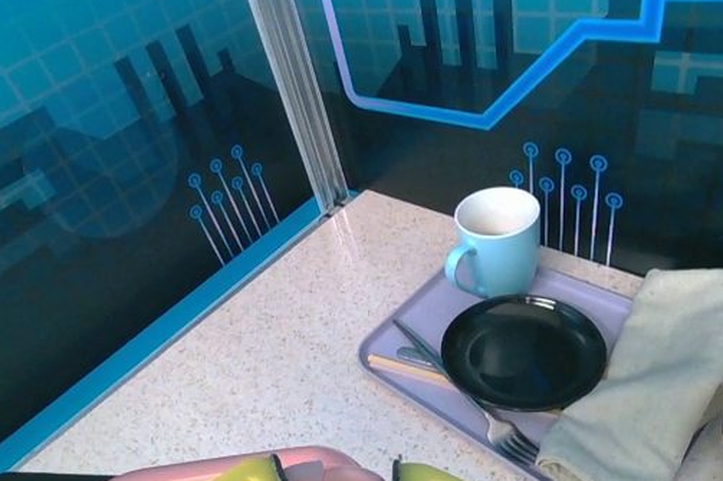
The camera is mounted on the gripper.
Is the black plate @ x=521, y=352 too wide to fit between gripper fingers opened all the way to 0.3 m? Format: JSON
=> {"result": false}
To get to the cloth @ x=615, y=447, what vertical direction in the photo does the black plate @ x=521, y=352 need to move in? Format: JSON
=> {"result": "down"}
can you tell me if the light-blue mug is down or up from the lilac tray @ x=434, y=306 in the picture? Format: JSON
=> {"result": "up"}
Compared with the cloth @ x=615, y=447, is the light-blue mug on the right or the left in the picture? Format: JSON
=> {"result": "left"}
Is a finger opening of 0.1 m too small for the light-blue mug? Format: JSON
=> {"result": false}
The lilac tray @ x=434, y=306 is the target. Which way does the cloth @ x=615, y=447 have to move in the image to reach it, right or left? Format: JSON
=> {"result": "left"}
